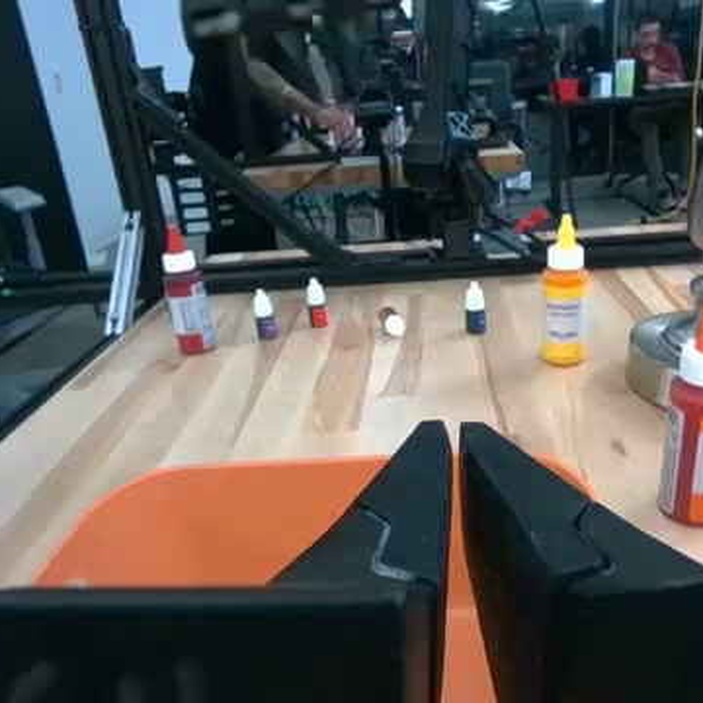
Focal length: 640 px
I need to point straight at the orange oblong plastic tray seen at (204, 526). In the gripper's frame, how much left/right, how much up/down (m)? Left by 0.099m; down by 0.117m
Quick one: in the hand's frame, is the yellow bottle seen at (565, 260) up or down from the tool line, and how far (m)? Down by 0.053m
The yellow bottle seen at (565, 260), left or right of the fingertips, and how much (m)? Right by 0.113m
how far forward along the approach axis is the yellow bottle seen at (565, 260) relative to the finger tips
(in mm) 387mm
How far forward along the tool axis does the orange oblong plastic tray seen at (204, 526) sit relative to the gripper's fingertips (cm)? 14.0cm
